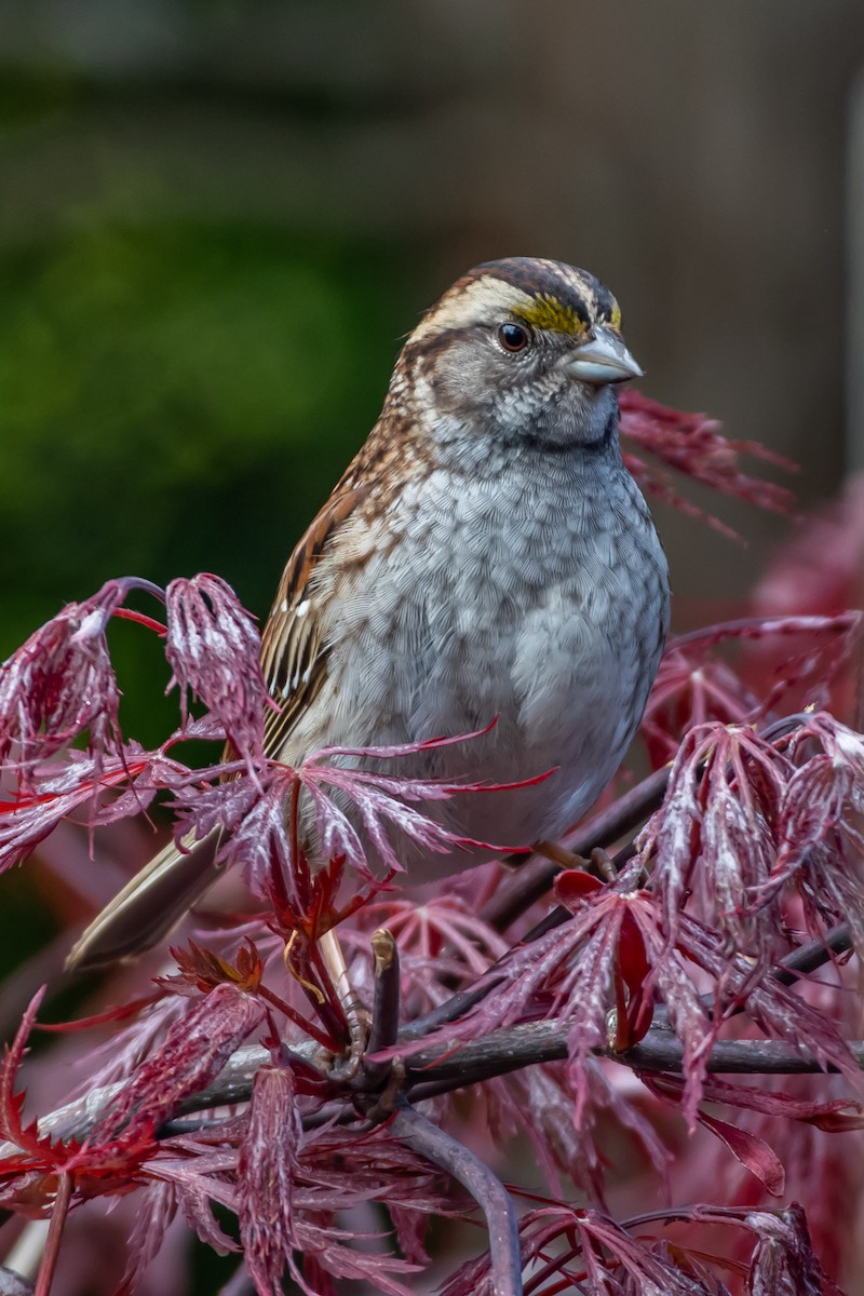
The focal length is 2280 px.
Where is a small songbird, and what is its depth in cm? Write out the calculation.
Position in the image: (463, 583)
Endpoints: (127, 957), (609, 293)
Apparent size = √((609 − 127)² + (957 − 293)²) = 820 px
Real size ≈ 15.2 cm
Distance from the camera = focal length × real size ÷ apparent size = 2280 × 15.2 ÷ 820 = 42.3 cm
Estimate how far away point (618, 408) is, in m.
0.434
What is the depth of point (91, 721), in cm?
29.2
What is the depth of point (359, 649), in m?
0.414
